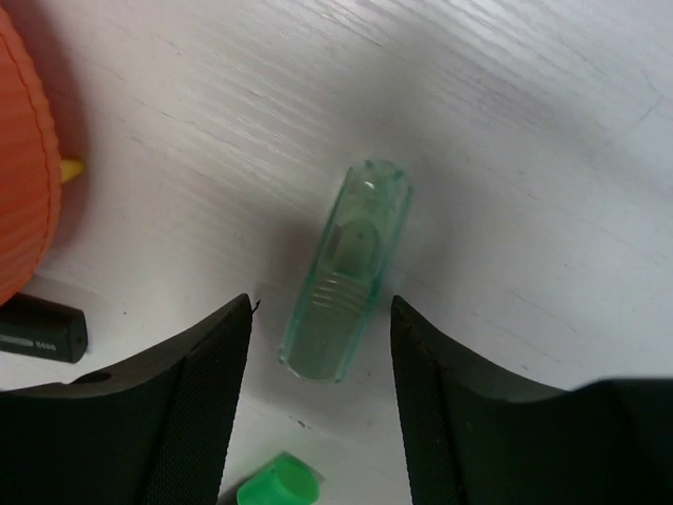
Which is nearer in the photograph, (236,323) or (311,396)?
(236,323)

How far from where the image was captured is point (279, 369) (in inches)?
6.71

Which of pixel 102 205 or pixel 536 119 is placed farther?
pixel 102 205

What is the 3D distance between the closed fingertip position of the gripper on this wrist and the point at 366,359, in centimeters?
3.2

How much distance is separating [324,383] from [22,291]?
13.1cm

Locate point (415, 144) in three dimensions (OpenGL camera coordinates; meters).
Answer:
(0.023, 0.034, -0.122)

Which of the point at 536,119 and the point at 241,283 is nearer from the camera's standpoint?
the point at 536,119

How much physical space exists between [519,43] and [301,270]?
0.095 metres

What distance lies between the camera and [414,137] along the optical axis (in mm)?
122

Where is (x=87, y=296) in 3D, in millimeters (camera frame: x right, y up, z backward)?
(-101, -15, -166)

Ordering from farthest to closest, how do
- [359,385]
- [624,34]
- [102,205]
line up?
[359,385] → [102,205] → [624,34]

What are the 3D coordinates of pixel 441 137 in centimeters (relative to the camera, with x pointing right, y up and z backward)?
(3.1, 3.6, -12.0)

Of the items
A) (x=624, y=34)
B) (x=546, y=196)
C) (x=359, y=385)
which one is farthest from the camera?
(x=359, y=385)

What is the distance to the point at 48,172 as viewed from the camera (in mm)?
113

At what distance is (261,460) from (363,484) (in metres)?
0.051

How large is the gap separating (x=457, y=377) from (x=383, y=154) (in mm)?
72

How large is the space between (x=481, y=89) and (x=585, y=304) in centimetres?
8.1

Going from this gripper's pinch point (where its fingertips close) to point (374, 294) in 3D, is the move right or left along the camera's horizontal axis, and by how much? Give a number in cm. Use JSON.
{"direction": "right", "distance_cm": 1.9}

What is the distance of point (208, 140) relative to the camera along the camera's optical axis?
5.12 inches

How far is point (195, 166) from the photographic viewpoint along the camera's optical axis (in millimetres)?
135

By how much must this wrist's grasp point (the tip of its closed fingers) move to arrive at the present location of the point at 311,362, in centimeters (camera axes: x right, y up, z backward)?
(-0.3, -2.2, -0.6)

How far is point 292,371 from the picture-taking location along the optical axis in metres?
0.169

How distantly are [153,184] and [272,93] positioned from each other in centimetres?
5.3

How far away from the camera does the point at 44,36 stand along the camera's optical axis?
122 mm

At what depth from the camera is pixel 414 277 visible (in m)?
0.143

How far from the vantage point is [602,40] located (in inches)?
4.12

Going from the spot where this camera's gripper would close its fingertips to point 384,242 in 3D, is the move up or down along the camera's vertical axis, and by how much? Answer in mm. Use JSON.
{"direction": "up", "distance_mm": 22}
